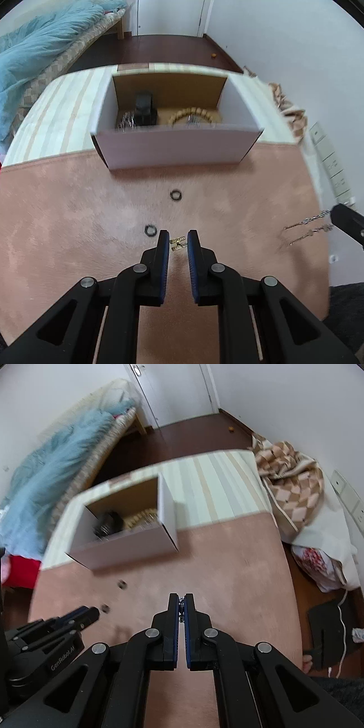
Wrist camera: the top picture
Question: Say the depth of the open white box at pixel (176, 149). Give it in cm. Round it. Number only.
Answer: 19

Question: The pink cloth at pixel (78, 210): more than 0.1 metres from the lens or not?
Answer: yes

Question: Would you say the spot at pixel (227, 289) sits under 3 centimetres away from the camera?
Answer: no

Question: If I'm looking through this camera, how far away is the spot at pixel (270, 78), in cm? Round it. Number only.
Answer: 87

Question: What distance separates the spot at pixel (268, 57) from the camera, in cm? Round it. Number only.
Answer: 81

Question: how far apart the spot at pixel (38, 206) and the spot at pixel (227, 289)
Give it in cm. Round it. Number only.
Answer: 23

